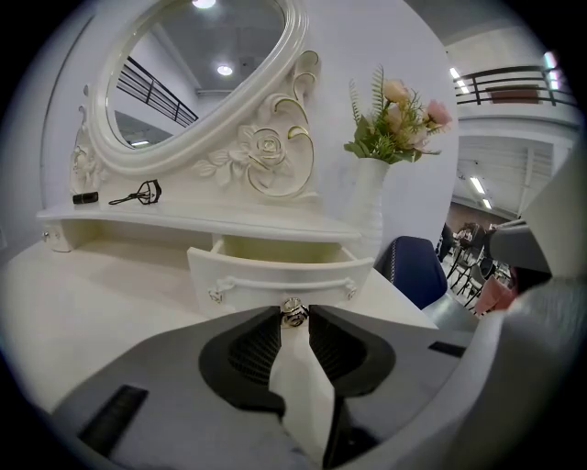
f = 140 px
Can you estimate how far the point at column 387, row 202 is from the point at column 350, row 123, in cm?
23.6 centimeters
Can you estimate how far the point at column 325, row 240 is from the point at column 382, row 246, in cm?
36.6 centimeters
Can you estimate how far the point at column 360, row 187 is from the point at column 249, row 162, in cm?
19.6 centimeters
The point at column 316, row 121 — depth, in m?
0.232 meters
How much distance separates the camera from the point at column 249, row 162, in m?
0.214 meters
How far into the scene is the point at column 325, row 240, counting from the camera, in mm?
147 millimeters
